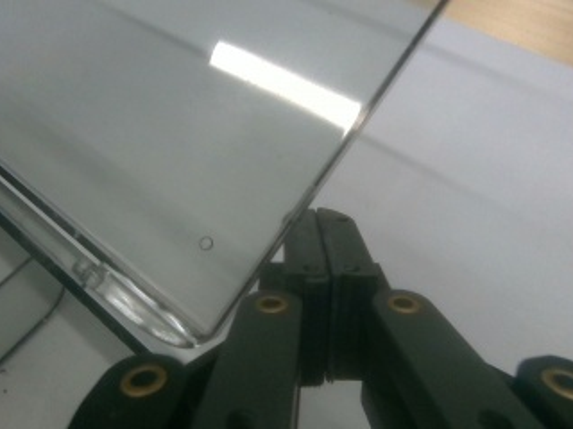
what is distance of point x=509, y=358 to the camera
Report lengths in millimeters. Approx. 118 mm
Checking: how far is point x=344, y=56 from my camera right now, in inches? Approx. 7.5 in
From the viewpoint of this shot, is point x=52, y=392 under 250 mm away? Yes
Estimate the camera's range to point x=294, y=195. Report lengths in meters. Approx. 0.149 m
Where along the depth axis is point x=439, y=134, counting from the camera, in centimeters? Approx. 16.4 cm
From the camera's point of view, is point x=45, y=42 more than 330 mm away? No
